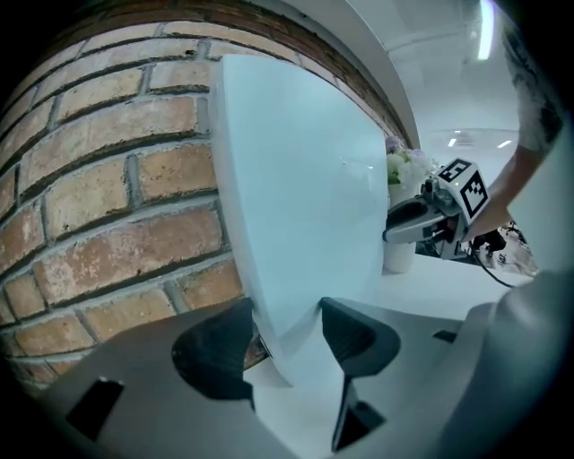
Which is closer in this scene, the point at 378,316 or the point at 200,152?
the point at 378,316

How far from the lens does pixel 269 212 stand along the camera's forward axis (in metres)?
0.071

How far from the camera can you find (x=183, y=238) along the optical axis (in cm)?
10.7

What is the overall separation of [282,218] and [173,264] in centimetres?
11.2

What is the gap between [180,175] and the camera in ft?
0.327

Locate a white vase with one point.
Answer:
[400, 250]

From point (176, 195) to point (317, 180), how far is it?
12.0 centimetres

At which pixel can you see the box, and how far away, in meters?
(296,206), 0.081 meters

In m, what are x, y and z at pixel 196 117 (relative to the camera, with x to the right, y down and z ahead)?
(-0.090, -0.113, 0.097)

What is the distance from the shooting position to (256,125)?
0.060 meters

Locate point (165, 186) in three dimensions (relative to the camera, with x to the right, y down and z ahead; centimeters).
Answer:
(-10.7, -3.9, 9.3)

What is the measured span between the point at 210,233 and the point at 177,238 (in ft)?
0.103

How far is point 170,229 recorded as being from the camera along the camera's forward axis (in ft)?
0.326

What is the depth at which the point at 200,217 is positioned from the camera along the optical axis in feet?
0.377

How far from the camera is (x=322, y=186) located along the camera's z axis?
0.093 metres

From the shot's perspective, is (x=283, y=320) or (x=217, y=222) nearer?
(x=283, y=320)

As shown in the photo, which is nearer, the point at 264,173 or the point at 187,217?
the point at 264,173

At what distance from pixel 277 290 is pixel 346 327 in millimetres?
45

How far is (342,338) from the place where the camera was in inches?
2.52
